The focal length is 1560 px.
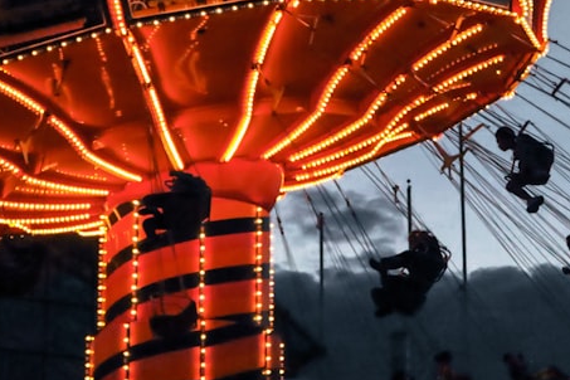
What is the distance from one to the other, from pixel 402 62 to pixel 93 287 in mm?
18279

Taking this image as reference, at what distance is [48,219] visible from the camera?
22444 millimetres

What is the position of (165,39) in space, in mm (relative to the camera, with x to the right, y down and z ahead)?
(-1340, -1687, 17502)

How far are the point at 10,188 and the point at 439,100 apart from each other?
589 centimetres

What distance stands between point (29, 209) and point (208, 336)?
4.64 metres

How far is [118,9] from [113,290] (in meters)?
4.58

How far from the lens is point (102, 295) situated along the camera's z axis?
65.0 ft

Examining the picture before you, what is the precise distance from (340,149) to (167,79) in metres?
3.19

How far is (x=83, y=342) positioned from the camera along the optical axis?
34742 millimetres

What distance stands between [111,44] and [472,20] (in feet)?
13.5

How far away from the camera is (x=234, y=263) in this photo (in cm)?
1866

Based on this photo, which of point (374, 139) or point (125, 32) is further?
point (374, 139)

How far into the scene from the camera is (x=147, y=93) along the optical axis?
17.7m

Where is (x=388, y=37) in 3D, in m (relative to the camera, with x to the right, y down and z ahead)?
(1.19, -1.77, 17.99)

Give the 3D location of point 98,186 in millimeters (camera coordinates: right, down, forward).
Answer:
(-2441, -42, 20484)

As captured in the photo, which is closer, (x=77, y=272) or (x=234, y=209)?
(x=234, y=209)

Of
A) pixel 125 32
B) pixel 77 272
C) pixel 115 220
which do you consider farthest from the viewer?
pixel 77 272

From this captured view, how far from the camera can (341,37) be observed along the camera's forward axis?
1782cm

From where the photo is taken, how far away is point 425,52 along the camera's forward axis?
18215 millimetres

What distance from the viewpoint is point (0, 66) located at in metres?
16.7

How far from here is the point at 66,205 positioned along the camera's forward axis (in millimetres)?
21827

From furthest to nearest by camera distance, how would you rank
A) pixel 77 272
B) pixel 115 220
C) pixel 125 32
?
pixel 77 272 → pixel 115 220 → pixel 125 32
